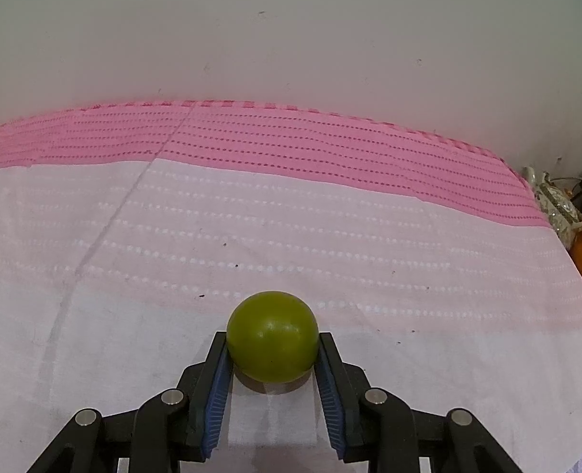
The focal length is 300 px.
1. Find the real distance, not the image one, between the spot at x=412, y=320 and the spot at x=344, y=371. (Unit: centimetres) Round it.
8 cm
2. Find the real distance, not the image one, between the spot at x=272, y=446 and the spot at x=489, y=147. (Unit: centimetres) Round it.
48 cm
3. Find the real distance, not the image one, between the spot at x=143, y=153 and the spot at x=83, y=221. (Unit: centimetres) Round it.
9 cm
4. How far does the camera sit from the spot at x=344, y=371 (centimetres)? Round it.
Around 9 cm.
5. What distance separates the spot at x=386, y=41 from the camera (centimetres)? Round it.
Estimated at 28 cm.
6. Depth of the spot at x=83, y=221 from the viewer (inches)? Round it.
It's roughly 6 in from the lens.
